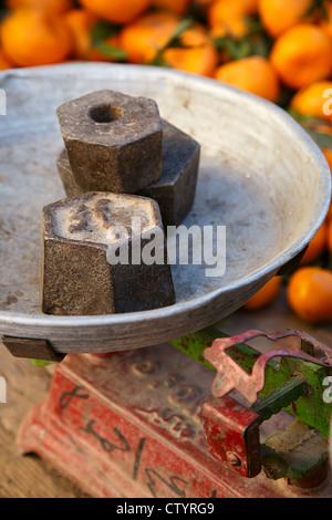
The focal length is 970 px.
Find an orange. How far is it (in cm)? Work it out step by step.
Pixel: (251, 76)
Endpoints: (219, 66), (279, 85)
Span in pixels = √((279 − 219)² + (85 − 66)²) = 63 px
True span ≈ 5.9 cm
Distance from the camera = focal length × true span ÷ span in pixels = 970 × 5.9 ÷ 63 = 90.8 cm
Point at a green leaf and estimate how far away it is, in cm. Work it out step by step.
Pixel: (173, 43)
Endpoints: (155, 65), (190, 19)
Span in pixels = √((190 − 155)² + (65 − 19)²) = 58 px
True span ≈ 5.7 cm
Distance from the camera = focal length × true span ÷ span in pixels = 970 × 5.7 ÷ 58 = 95.3 cm
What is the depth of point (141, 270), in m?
0.621
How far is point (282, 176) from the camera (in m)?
0.715
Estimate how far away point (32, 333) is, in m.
0.573
